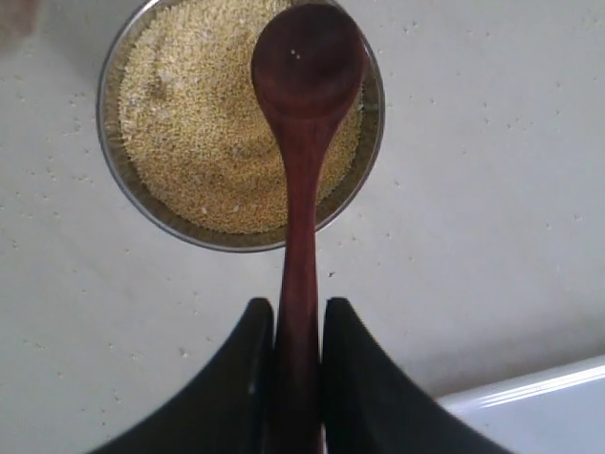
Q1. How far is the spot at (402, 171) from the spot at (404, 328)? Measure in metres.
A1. My estimate is 0.101 metres.

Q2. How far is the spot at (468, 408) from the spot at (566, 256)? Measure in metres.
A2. My estimate is 0.116 metres.

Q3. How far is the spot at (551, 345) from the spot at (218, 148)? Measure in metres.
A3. My estimate is 0.246 metres.

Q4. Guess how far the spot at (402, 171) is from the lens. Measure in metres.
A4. The spot at (402, 171) sits about 0.297 metres away.

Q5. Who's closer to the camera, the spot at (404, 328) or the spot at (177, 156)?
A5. The spot at (177, 156) is closer.

